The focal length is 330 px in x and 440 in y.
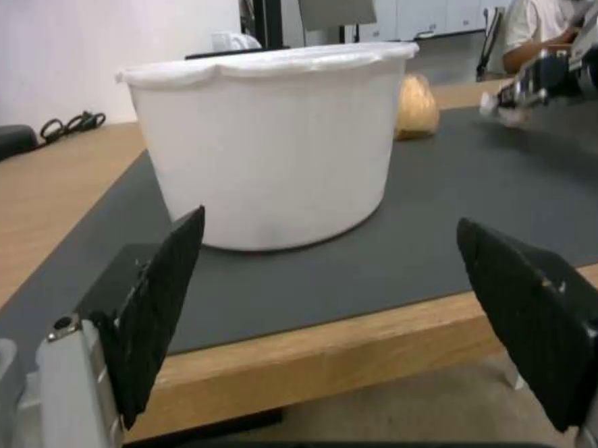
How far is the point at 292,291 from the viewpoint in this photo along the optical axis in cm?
18.4

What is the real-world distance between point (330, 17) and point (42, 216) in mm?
1808

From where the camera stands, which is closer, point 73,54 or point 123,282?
point 123,282

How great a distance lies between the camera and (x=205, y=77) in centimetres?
16.5

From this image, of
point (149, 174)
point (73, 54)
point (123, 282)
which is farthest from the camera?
point (73, 54)

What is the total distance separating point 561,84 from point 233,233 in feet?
1.16

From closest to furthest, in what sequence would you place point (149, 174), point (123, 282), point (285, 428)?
point (123, 282)
point (149, 174)
point (285, 428)

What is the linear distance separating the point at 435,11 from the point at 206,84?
3151 mm

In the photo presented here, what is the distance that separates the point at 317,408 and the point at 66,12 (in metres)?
1.05

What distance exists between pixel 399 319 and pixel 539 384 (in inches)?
3.27

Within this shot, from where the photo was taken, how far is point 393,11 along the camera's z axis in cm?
270.7

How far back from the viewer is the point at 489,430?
1.00m

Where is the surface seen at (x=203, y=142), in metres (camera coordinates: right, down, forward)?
(-0.053, -0.034, 0.184)

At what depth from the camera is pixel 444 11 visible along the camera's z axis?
2.78 meters

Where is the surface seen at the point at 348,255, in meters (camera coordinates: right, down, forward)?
(0.032, 0.015, 0.208)

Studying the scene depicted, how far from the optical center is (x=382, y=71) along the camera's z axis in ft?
0.62

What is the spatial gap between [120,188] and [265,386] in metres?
0.27

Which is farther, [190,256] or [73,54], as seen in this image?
[73,54]

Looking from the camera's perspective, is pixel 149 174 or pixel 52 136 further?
pixel 52 136

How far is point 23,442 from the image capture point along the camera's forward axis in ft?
0.22

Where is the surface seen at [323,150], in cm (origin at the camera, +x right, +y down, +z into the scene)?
(1.4, -3.2, 18.9)

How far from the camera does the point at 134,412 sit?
8.2 centimetres

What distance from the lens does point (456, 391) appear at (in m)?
1.12
